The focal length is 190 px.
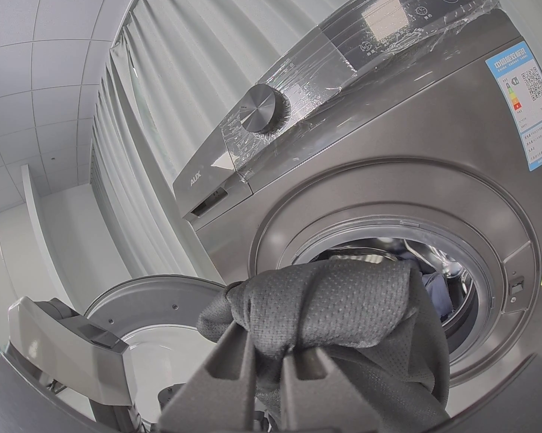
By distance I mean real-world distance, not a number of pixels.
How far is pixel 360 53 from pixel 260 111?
12.3cm

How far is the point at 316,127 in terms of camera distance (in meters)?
0.191

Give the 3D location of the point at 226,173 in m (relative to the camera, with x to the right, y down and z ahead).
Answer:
(-0.065, -0.063, 0.276)

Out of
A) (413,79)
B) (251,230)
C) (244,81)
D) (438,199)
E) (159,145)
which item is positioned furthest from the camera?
(159,145)

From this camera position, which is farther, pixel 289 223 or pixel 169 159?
pixel 169 159

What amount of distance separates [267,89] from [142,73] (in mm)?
1710

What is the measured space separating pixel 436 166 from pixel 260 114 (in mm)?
194

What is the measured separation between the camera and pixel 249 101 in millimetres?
211

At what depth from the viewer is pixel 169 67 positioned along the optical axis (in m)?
0.972

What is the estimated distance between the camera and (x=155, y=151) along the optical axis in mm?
1254

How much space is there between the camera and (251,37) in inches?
26.93

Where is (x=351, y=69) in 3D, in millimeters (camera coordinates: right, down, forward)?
(78, -138, 146)

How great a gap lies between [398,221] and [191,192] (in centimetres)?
33.4

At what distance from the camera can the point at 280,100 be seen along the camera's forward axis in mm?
196

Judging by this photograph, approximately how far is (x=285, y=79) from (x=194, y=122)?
1032 mm

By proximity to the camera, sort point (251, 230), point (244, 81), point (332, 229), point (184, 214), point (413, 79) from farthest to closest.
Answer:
point (244, 81), point (184, 214), point (251, 230), point (332, 229), point (413, 79)

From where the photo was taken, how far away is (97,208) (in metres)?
2.895

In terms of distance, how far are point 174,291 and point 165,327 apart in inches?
2.72

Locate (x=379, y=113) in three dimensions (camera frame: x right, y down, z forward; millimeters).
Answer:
(104, -96, 154)

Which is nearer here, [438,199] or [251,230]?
[438,199]

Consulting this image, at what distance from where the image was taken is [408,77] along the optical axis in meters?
0.126

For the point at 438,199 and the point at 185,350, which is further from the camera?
the point at 185,350

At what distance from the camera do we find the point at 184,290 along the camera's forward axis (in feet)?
0.999
